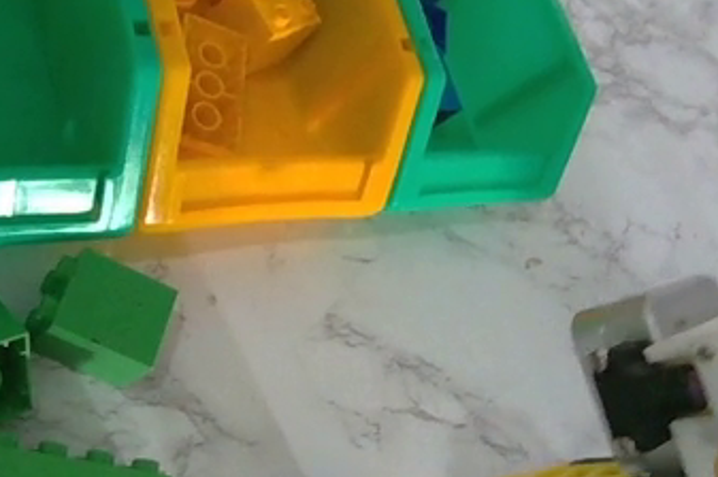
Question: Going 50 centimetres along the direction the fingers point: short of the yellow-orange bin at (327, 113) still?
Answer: Nope

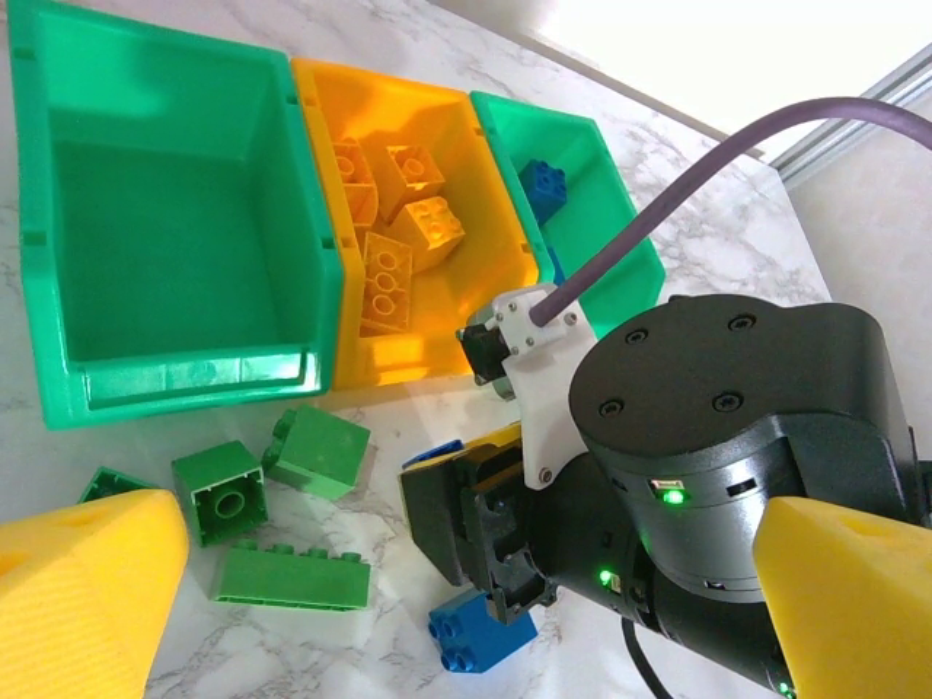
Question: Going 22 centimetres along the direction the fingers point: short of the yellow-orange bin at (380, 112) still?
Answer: Yep

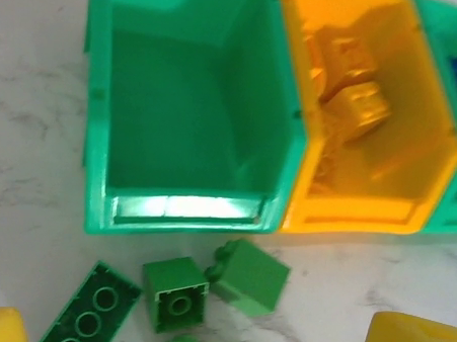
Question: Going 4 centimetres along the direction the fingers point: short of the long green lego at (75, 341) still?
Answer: Yep

